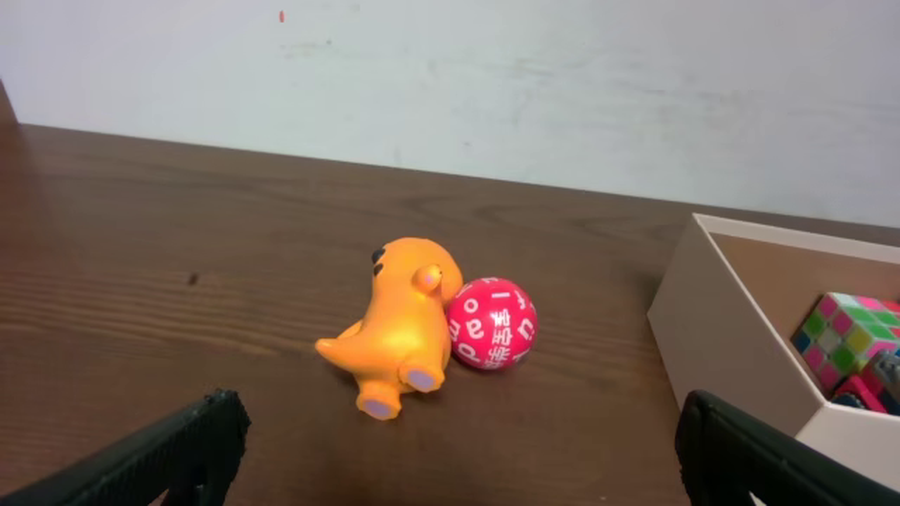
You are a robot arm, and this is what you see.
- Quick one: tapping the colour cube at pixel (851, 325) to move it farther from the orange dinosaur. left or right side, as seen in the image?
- Left
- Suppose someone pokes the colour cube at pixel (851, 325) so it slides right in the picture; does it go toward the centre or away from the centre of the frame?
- Away from the centre
